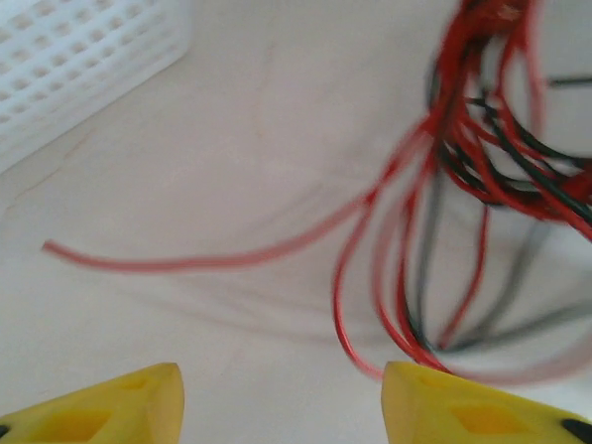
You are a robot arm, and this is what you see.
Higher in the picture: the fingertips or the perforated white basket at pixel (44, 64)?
the perforated white basket at pixel (44, 64)
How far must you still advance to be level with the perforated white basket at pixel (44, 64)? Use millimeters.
123 mm
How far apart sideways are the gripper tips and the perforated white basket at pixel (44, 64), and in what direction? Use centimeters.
10.8 cm left
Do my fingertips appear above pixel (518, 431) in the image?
yes
